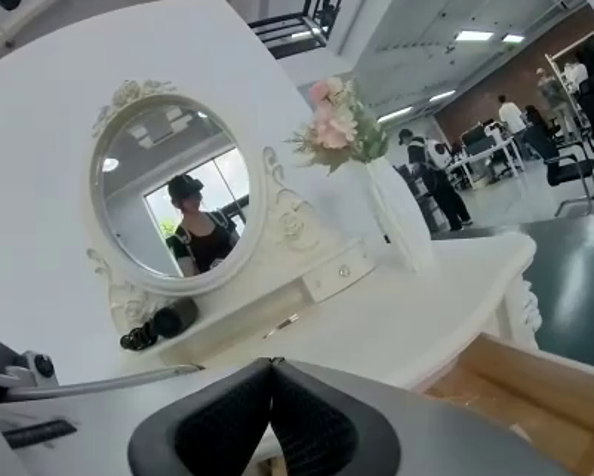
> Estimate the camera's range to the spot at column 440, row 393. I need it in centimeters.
That's 25.4 centimeters.
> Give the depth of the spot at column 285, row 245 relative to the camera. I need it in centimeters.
About 58.7 centimeters from the camera.
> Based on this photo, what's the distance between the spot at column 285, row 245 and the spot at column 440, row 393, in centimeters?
45.7 centimeters or so.
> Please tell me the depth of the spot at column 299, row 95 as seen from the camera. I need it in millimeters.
It's 672 millimeters away.
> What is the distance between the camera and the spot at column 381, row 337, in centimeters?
The camera is 26.7 centimeters from the spot at column 381, row 337.
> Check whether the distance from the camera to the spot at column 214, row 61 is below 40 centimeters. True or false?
false
